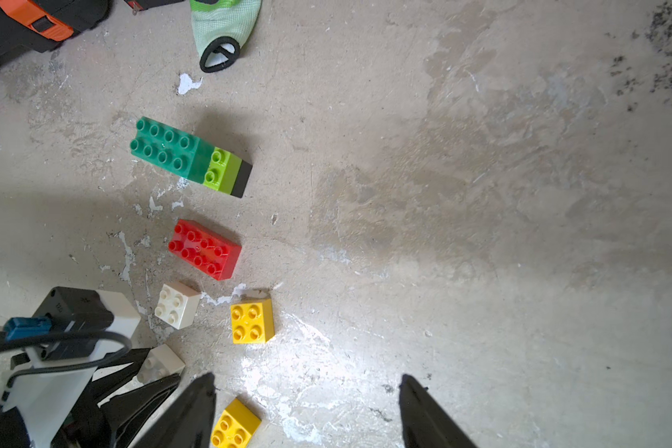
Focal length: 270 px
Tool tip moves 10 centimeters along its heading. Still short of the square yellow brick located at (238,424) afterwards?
no

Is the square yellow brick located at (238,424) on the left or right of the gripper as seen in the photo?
left

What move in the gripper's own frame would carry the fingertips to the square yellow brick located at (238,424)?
5.6 centimeters to the left, then 15.1 centimeters down, then 7.9 centimeters forward

